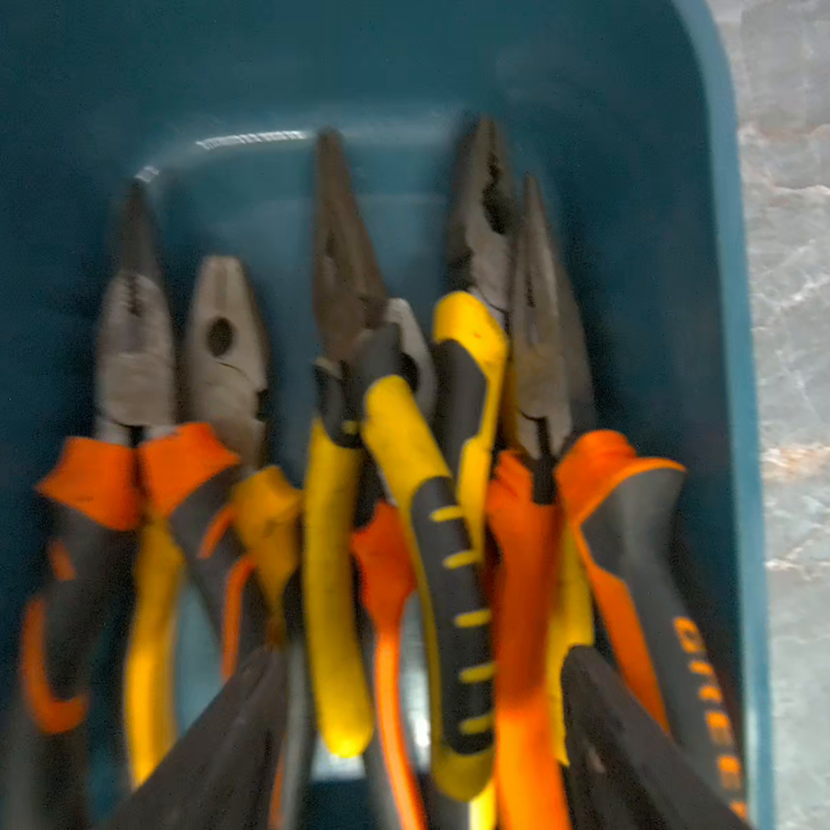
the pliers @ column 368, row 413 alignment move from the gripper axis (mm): 11 to the left, then 36 up
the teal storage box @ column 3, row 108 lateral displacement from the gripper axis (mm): 91 to the left
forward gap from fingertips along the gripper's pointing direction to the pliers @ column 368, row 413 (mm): 38
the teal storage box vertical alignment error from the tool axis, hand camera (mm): 97 up
